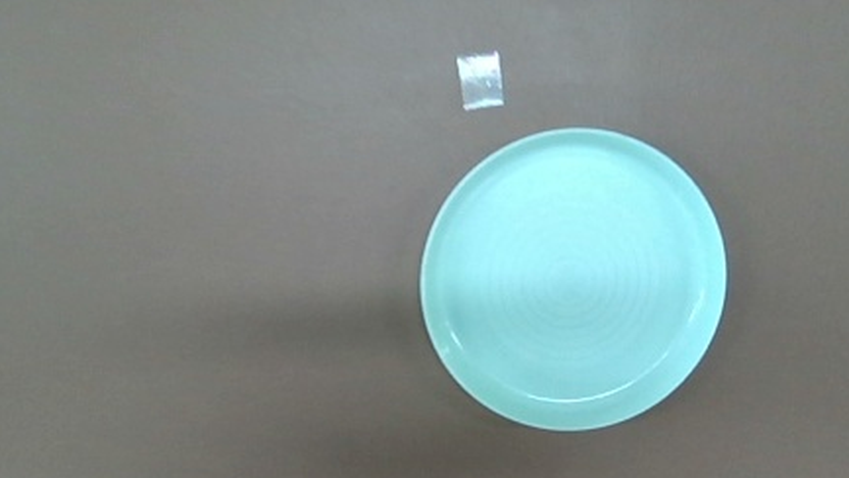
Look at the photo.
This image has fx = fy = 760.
Suppose you stand behind the camera facing the same way. Which shoulder, right or left, is the plate @ (575, 259) closer to?
right

If I flick the plate @ (575, 259) sideways toward whichever left-or-right border of the image is closest, does it go right or left?
right

